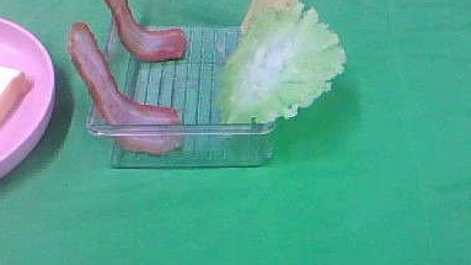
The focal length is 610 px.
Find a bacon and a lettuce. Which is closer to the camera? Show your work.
Bacon: pixel (148, 44), depth ≈ 53.2 cm
Lettuce: pixel (288, 57), depth ≈ 45.1 cm
Comparison: 45.1 < 53.2
Closer to the camera: lettuce
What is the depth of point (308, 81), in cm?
43.2
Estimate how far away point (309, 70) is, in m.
0.44
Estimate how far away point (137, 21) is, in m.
0.57
